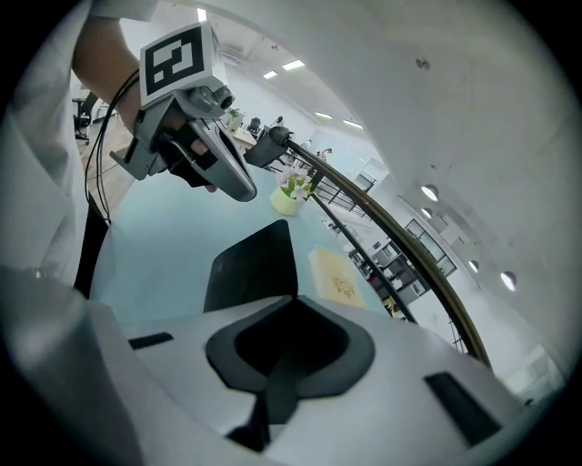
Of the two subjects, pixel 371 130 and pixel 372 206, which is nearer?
pixel 372 206

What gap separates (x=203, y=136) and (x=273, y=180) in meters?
0.73

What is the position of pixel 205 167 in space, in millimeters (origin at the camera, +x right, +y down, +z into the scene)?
(-86, -59, 112)

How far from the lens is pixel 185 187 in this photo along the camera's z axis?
0.34 meters

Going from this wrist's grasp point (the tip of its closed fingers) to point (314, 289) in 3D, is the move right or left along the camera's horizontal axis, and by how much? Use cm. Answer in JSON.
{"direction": "right", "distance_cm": 5.9}

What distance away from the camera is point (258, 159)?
1.18 m

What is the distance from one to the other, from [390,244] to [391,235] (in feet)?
22.91

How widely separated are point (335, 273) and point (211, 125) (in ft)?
1.37

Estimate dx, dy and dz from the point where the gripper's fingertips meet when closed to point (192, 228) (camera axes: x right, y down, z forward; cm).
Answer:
(-23.1, -5.4, 16.7)

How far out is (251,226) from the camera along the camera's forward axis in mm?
398

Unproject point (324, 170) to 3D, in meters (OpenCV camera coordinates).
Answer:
(0.199, -0.398, 0.875)

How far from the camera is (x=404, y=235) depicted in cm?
52.1

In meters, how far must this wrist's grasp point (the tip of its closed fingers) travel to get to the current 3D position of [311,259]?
0.32

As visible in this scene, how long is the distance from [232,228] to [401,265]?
7545 millimetres

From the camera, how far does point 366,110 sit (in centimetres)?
196.3

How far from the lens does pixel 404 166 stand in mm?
3388

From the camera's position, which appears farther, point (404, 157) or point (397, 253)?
point (397, 253)

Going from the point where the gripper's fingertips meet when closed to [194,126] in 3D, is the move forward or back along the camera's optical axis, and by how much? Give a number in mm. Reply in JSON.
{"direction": "back", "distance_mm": 21}

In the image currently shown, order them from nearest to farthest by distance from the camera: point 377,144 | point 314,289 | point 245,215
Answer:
point 314,289 → point 245,215 → point 377,144

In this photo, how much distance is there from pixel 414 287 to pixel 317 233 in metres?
7.33

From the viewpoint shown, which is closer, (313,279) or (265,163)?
(313,279)

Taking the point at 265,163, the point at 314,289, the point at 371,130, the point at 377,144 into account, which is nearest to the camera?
the point at 314,289

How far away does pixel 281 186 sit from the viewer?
55.6cm

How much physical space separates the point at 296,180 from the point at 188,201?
15.27 inches

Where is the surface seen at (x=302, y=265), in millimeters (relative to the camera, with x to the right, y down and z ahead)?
(22, 107, 397)

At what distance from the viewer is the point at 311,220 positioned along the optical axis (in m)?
0.66

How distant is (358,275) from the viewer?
0.54 meters
